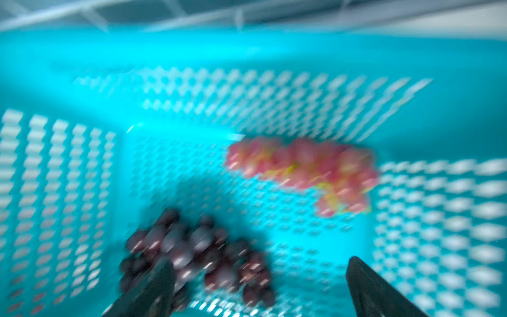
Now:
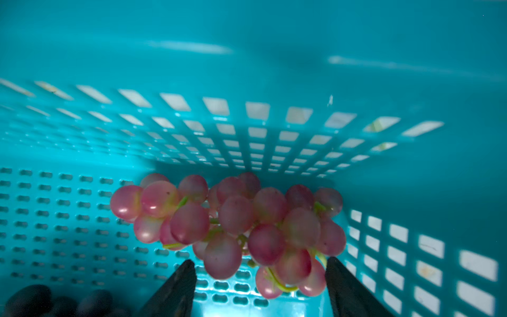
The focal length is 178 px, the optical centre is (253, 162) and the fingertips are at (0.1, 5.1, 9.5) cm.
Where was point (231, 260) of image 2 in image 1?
[303, 182]
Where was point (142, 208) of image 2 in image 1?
[246, 155]
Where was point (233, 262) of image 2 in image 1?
[304, 184]
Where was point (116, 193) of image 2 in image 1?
[229, 148]
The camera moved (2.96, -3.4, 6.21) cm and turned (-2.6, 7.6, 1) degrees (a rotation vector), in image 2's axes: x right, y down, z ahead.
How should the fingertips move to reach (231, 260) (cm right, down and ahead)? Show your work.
Match in image 1: (303, 182)
Lens distortion: small
Without the rotation = (303, 182) rotated by (2.6, -7.6, -1) degrees = (278, 173)
Disparity in y = 173 - 260 = -87 px
Pixels from centre = 173 - 162 = 11 px
Depth = (focal length * move down - pixels from centre * move ahead) / disparity = (178 * (-3.4) - 11 * 6.21) / (-87) = (-605.2 - 68.31) / (-87) = -673.51 / (-87) = 7.7 cm
Right of the camera: about -1.0 cm
Down from the camera: about 4.0 cm
Offset = (right, down, depth) - fingertips = (-1.0, 4.0, 7.7) - (0.1, 5.1, 9.5) = (-1.1, -1.1, -1.8) cm
Would closing now pinch that exact spot? maybe
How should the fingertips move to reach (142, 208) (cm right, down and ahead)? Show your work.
Match in image 1: (246, 155)
Lens distortion: small
Without the rotation = (246, 155) rotated by (2.6, -7.6, -1) degrees = (222, 147)
Disparity in x = 222 - 142 = 80 px
Pixels from centre = 222 - 253 = -31 px
Depth = (focal length * move right - pixels from centre * move ahead) / disparity = (178 * 2.96 - (-31) * 6.21) / 80 = (526.88 - (-192.51)) / 80 = 719.39 / 80 = 9.0 cm
Right of the camera: about -5.7 cm
Down from the camera: about 2.1 cm
Offset = (right, down, depth) - fingertips = (-5.7, 2.1, 9.0) - (0.1, 5.1, 9.5) = (-5.8, -3.0, -0.5) cm
Would closing now pinch that exact spot? no
